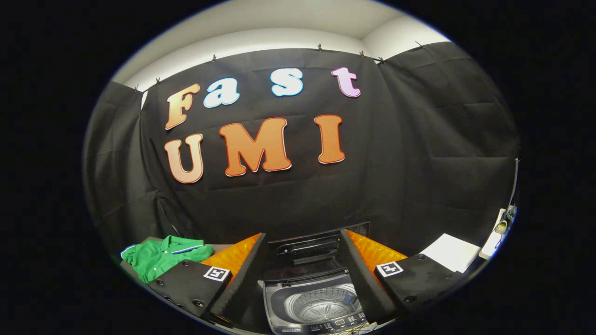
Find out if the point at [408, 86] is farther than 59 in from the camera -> No.
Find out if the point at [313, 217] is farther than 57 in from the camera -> No.
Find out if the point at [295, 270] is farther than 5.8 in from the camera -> Yes.
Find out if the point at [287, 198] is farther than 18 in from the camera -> Yes.
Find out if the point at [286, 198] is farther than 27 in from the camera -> Yes.
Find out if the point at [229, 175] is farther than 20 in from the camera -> Yes.
